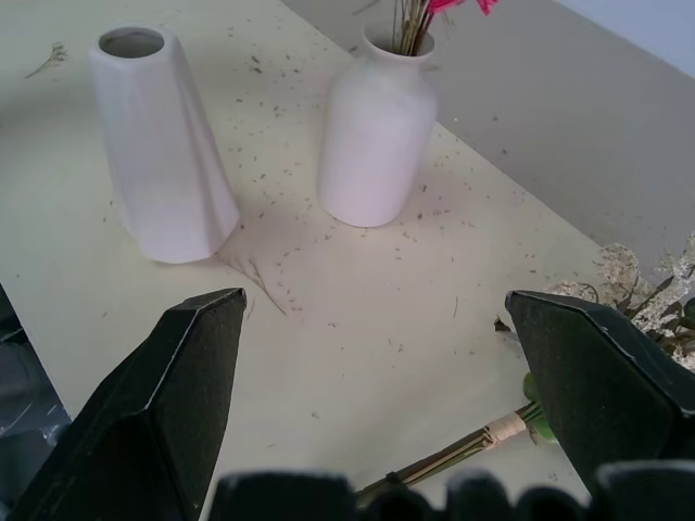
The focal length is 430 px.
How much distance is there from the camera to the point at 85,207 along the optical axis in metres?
0.327

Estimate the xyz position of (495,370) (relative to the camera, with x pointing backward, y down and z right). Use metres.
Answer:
(-0.304, 0.078, 0.109)

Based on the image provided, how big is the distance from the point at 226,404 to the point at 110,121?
7.76 inches

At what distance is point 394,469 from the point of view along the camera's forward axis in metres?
0.255

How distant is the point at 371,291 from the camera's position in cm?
32.7

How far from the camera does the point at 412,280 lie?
0.339 meters

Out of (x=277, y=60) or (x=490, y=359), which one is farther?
(x=277, y=60)

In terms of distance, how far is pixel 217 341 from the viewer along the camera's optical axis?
0.084 m

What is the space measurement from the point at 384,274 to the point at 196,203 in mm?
150

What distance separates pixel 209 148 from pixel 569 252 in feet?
1.033

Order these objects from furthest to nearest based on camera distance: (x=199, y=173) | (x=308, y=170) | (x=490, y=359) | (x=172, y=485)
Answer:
(x=308, y=170) → (x=490, y=359) → (x=199, y=173) → (x=172, y=485)

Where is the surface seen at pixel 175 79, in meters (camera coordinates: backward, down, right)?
(-0.216, -0.092, -0.085)

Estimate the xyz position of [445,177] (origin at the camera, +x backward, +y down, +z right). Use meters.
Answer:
(-0.412, -0.080, 0.099)

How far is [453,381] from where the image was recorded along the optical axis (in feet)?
0.969

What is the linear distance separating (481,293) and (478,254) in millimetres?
39

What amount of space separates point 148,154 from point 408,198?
0.745 feet

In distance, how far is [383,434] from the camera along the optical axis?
10.51 inches

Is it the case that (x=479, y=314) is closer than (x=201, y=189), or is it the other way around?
(x=201, y=189)

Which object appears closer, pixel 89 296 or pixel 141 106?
pixel 141 106

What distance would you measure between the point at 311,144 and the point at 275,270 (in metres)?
0.147

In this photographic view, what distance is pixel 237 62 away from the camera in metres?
0.468

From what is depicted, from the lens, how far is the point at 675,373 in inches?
2.48

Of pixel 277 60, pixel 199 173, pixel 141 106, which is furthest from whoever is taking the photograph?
pixel 277 60
